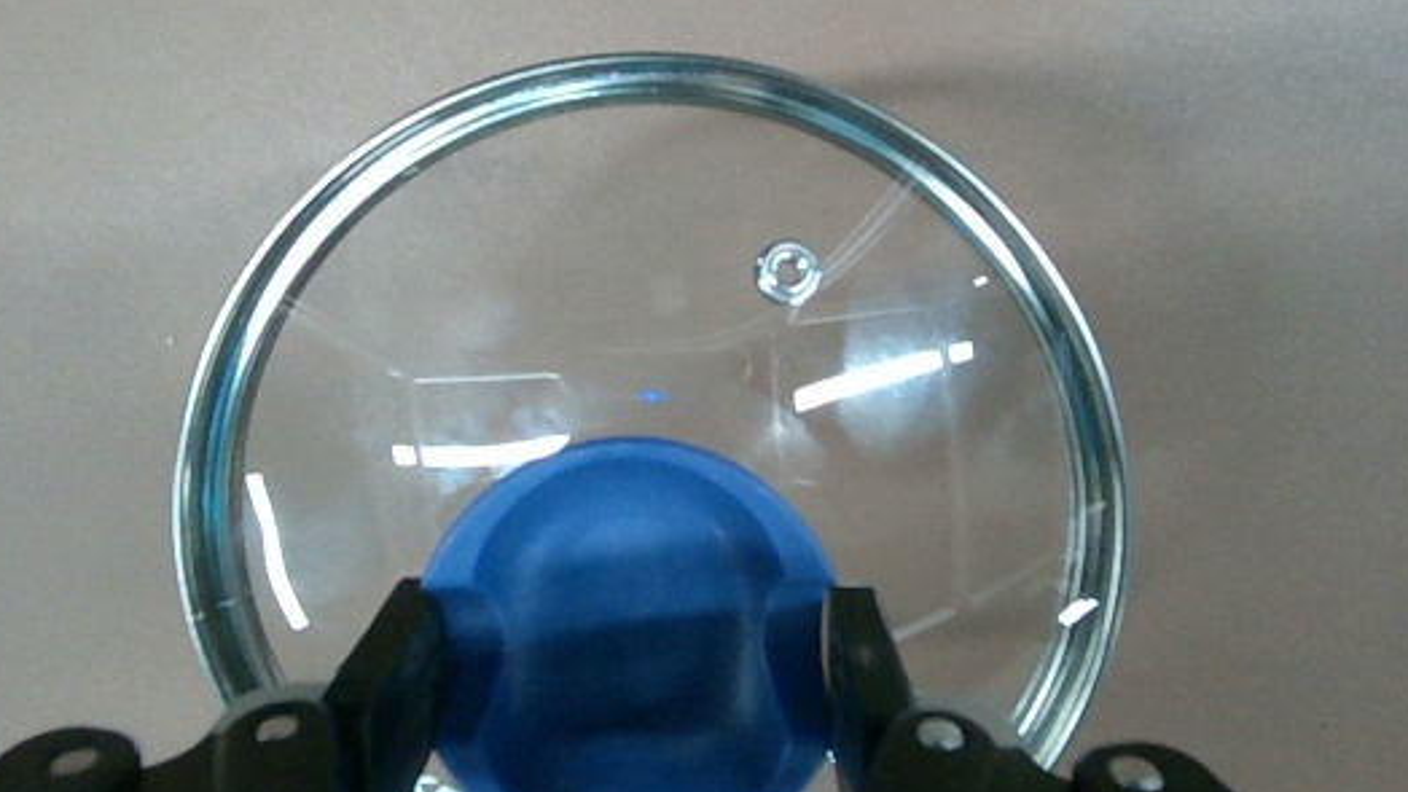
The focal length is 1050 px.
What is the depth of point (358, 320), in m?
0.321
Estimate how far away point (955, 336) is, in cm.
31.3
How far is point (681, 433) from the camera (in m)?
0.319
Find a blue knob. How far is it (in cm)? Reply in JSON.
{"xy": [630, 634], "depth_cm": 14.2}
